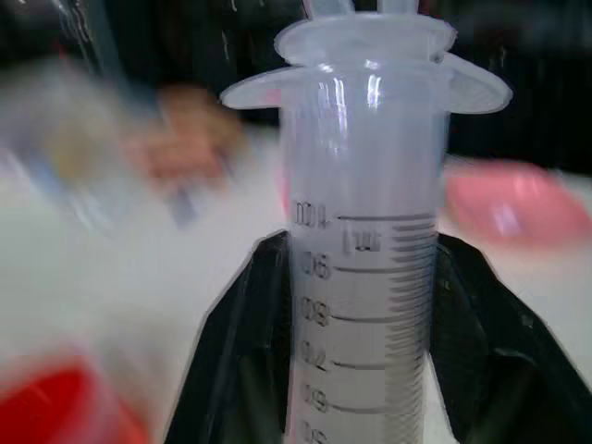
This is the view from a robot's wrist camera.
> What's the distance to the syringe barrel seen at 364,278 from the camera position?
0.072 m
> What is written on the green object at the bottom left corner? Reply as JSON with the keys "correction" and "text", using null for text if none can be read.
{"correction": "The object at the bottom left corner is red, not green.", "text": null}
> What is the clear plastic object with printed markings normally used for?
It is normally used to measure and dispense or draw up liquids.
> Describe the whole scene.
A clear plastic syringe with dark printed markings stands upright in the foreground between two black gripper fingers. Behind it is a blurry white surface with a red object at the lower left and a pink object on the right. A blurred hand seems to be at the upper left, and the far background is dark.
